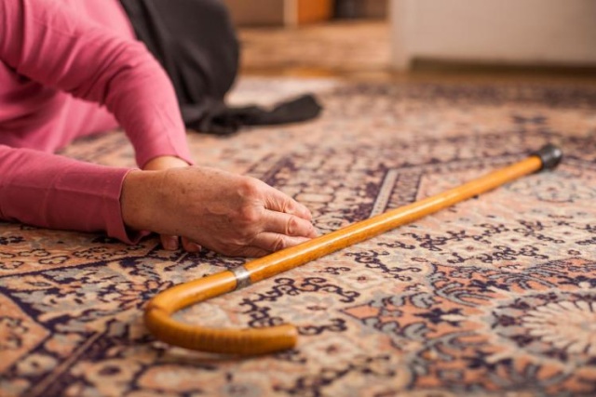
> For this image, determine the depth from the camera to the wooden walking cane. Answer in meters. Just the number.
1.25
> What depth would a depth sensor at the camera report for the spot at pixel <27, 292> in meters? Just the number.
1.20
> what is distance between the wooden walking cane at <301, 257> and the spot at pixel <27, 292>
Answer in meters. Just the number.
0.29
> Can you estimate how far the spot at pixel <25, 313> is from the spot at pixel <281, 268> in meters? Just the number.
0.26
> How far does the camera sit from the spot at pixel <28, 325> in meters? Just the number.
1.13
